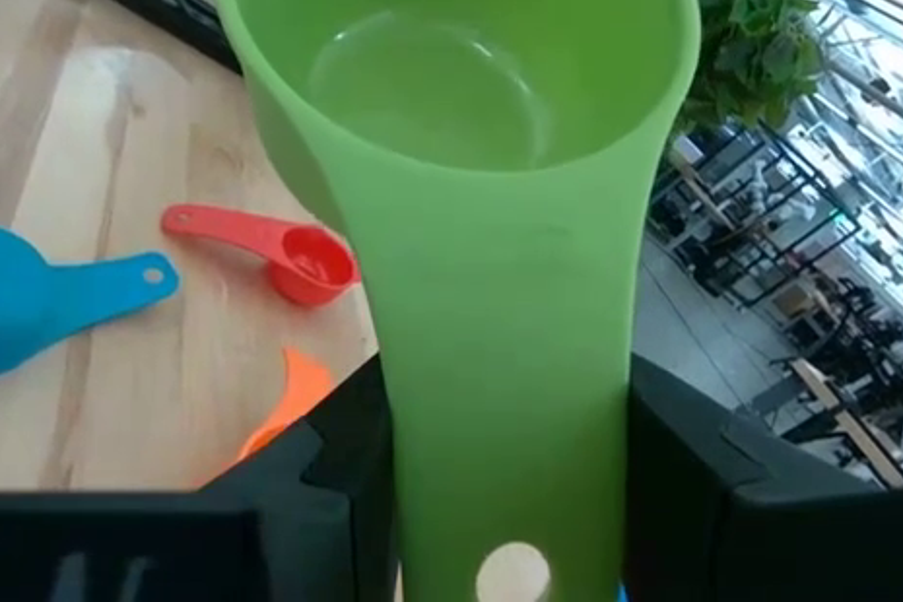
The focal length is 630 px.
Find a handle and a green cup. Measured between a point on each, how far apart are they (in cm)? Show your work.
Handle: pixel (253, 232), depth ≈ 40.7 cm
Green cup: pixel (465, 35), depth ≈ 12.7 cm
Offset in the image plane ≈ 12.2 cm
Depth offset = 40.7 - 12.7 = 28.0 cm
Straight-line distance = sqrt(offset in the image plane^2 + depth offset^2) = sqrt(12.2^2 + 28.0^2) = 30.5 cm
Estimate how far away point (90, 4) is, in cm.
49.9
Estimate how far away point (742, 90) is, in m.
0.580
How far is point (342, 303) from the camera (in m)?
0.464
